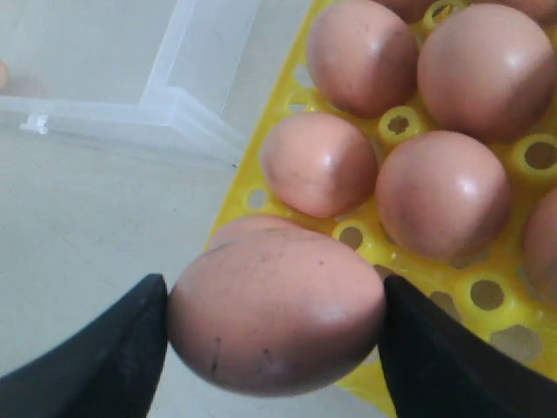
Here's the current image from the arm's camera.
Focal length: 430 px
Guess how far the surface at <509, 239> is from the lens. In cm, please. ~13.8 centimeters
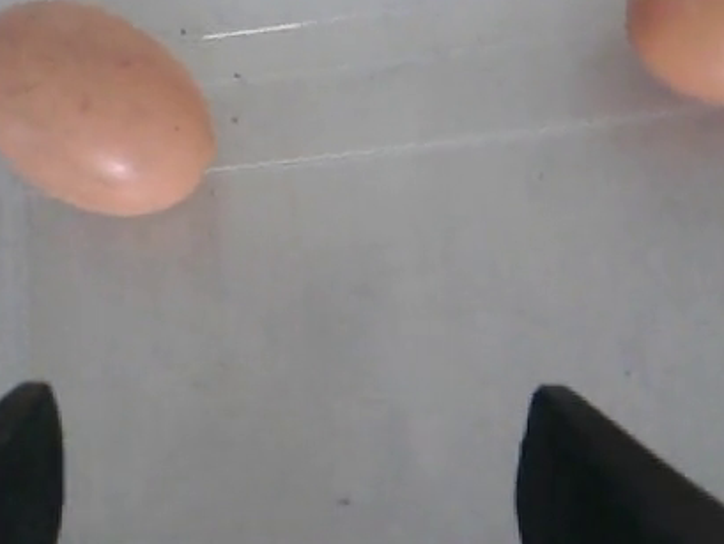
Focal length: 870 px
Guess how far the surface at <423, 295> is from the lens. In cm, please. ~22.1 centimeters
